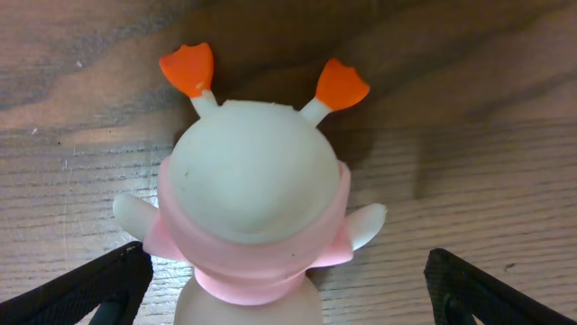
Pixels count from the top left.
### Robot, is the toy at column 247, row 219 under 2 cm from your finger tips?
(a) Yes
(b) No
b

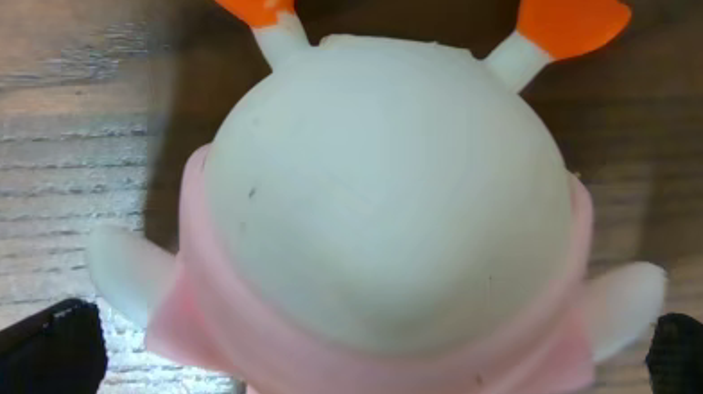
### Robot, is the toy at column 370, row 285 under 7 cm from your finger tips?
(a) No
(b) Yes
b

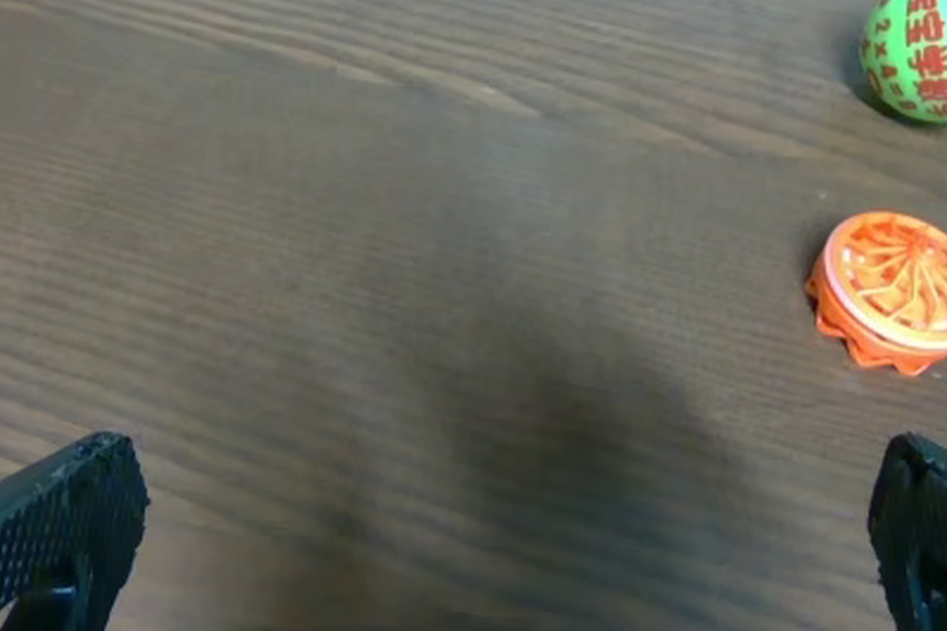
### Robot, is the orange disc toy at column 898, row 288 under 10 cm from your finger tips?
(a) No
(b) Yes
a

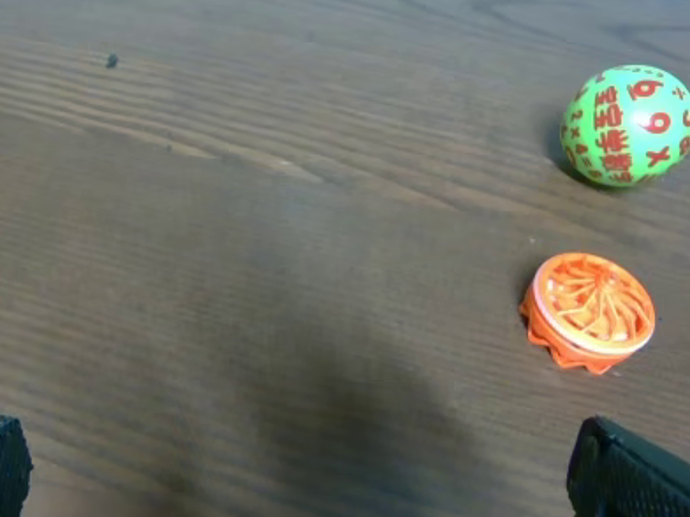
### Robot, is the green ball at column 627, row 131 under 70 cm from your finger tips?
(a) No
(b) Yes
b

